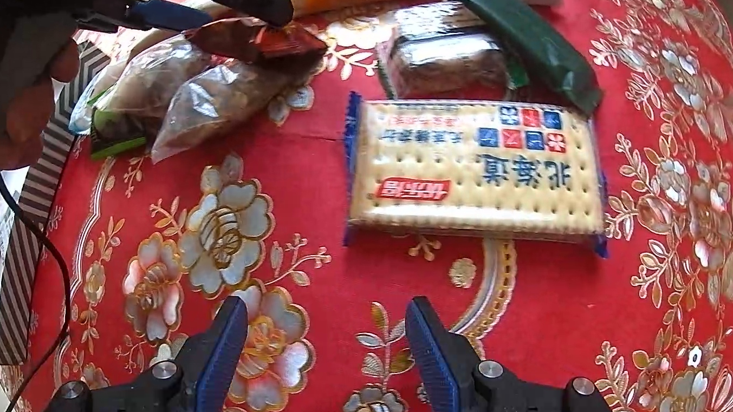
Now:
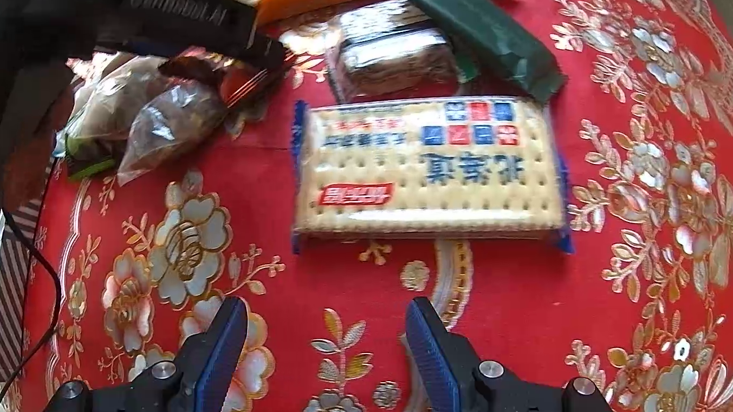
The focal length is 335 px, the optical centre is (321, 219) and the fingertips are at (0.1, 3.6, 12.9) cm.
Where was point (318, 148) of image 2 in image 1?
[376, 141]
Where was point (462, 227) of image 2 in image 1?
[514, 227]
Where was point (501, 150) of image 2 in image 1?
[550, 157]
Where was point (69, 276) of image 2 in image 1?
[86, 258]
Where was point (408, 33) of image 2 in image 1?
[462, 35]
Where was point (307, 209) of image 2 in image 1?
[363, 201]
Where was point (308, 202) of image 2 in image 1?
[365, 193]
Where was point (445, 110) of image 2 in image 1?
[499, 114]
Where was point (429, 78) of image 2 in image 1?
[480, 82]
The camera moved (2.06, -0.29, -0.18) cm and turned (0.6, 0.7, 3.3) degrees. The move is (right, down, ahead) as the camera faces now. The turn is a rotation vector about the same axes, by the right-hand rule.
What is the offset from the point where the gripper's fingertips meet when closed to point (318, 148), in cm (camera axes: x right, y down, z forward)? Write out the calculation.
In image 1: (376, 141)
Lens distortion: small
Corrected for the turn = (376, 141) rotated by (-0.6, -0.7, -3.3) degrees = (367, 142)
Parallax in x = 367 - 318 = 49 px
Pixels from centre = 367 - 321 = 46 px
Depth = (focal length * move right - pixels from centre * move ahead) / parallax = (335 * 2.06 - 46 * (-0.18)) / 49 = (690.1 - (-8.28)) / 49 = 698.38 / 49 = 14.3 cm
Right of the camera = (x - centre x) * depth / focal length = (318 - 321) * 14.3 / 335 = -0.1 cm
Down from the camera = (y - centre y) * depth / focal length = (148 - 219) * 14.3 / 335 = -3.0 cm
Offset = (right, down, depth) - fingertips = (-0.1, -3.0, 14.3) - (0.1, 3.6, 12.9) = (-0.2, -6.6, 1.4) cm
Between the fingers? no
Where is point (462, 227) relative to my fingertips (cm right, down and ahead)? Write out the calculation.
In image 1: (514, 227)
Lens distortion: too large to triangulate
Depth by eye ~ 11.5 cm
Right of the camera ~ 5.2 cm
Down from the camera ~ 0.3 cm
Offset = (right, down, depth) - fingertips = (5.2, 0.3, 11.5) - (0.1, 3.6, 12.9) = (5.1, -3.3, -1.4) cm
Between the fingers? no
